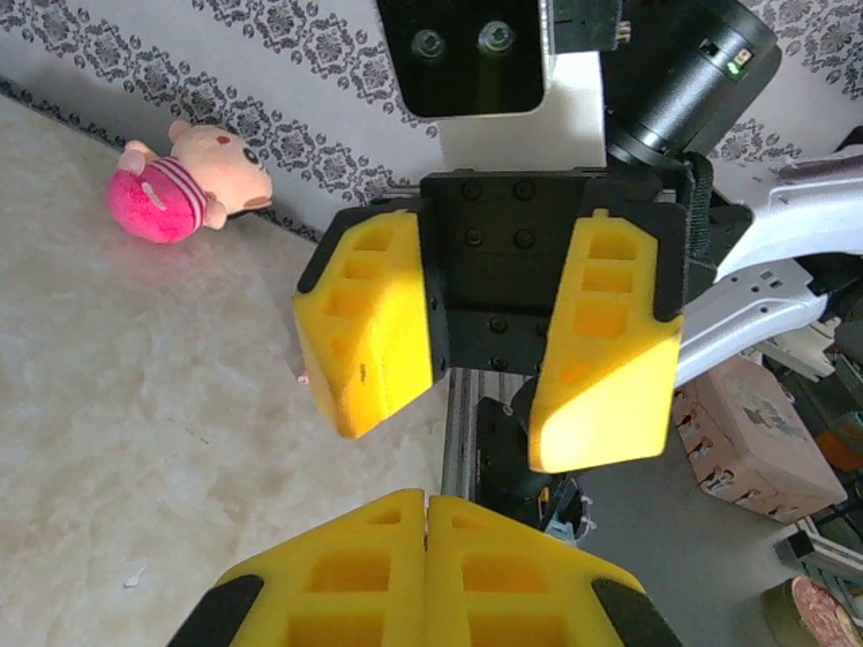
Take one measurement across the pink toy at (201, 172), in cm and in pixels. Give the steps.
Actual size ≈ 16.2 cm
Opposite edges: (111, 214), (251, 150)
Size in pixels = sqrt((251 - 111)^2 + (214 - 150)^2) = 154 px
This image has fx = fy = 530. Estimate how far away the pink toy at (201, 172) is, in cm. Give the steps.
Distance = focal length * actual size / size in pixels = 530 * 16.2 / 154 = 55.8 cm
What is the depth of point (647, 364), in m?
0.103
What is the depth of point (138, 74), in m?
0.645
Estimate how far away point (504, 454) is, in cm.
52.6
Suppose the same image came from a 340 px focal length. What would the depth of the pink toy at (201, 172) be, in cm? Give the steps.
Distance = focal length * actual size / size in pixels = 340 * 16.2 / 154 = 35.8 cm
